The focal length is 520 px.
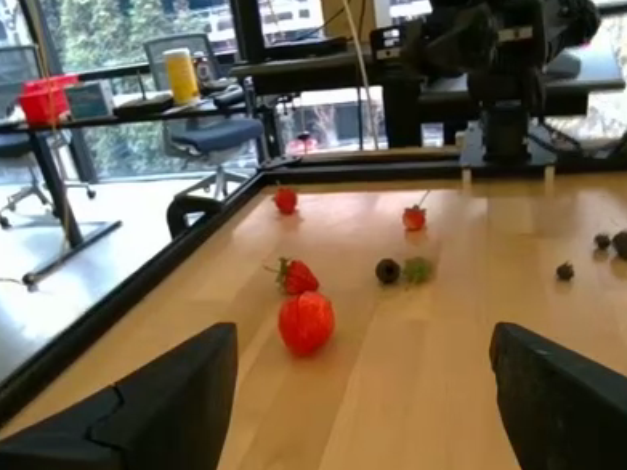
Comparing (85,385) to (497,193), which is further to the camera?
(497,193)

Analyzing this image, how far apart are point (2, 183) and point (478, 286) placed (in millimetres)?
4300

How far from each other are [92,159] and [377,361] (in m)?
3.61

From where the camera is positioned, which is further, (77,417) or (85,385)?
(85,385)

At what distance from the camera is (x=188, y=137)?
286.4 cm

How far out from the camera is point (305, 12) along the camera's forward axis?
3004 mm

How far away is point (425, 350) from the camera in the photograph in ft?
1.26

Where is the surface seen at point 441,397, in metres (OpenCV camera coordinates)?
(0.084, 0.106, 0.335)

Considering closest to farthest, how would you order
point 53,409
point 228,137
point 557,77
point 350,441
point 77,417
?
point 77,417
point 350,441
point 53,409
point 557,77
point 228,137

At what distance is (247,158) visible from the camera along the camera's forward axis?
10.419ft

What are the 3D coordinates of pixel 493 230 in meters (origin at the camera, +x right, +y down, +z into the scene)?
(0.197, -0.005, 0.568)

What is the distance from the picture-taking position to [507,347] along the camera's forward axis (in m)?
0.10

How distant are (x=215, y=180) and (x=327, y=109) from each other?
0.79m

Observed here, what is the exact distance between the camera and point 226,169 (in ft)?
10.63

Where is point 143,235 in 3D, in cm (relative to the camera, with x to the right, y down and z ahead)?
(-92.4, 0.2, 283.9)

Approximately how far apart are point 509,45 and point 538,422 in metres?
0.52

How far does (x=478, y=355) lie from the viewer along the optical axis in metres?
0.37

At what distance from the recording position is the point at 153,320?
1.589 ft

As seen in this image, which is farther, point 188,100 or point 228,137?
point 228,137

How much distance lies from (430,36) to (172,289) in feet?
1.24

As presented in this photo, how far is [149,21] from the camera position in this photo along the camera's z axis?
325.8cm

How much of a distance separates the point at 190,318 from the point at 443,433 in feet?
0.86

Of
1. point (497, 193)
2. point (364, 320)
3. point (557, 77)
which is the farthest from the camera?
point (557, 77)
